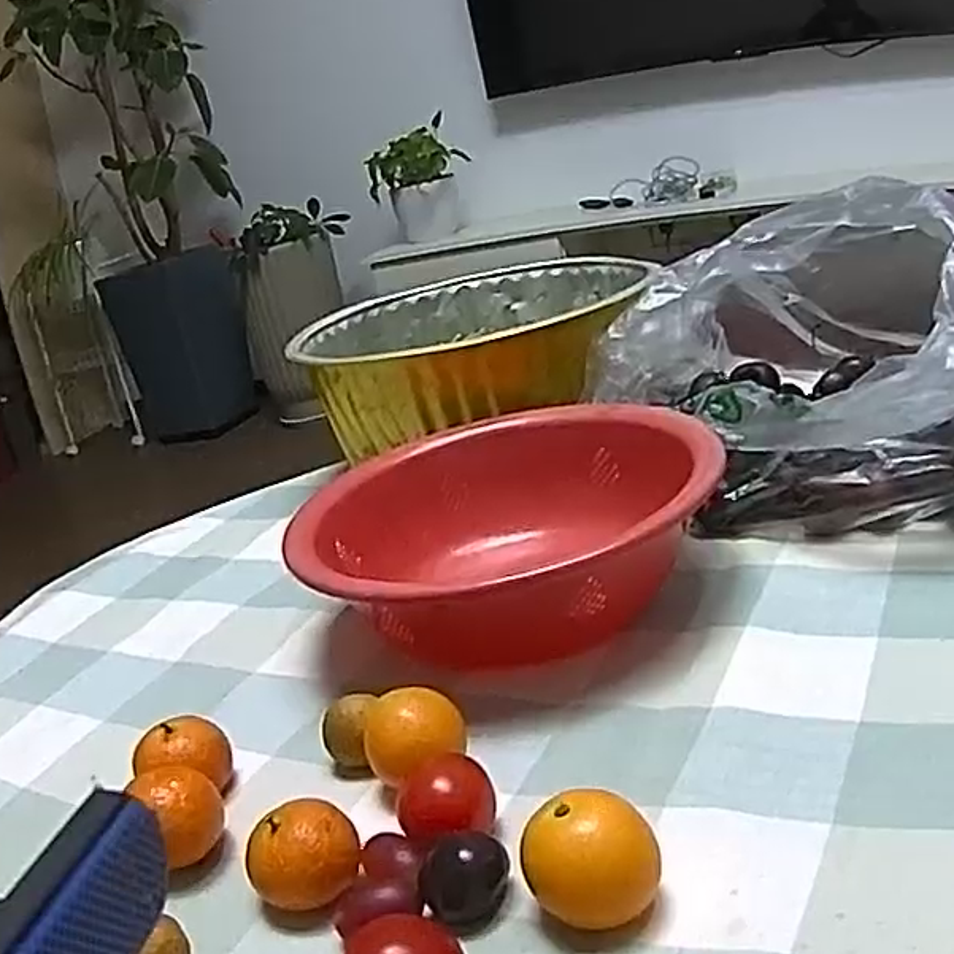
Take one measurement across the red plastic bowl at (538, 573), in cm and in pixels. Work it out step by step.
Real span ≈ 15.5 cm
Opposite edges: (318, 590), (710, 492)
Span in the image = sqrt((710 - 318)^2 + (590 - 492)^2) = 404 px
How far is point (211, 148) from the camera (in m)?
2.564
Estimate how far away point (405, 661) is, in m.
0.419
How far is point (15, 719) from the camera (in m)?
0.426
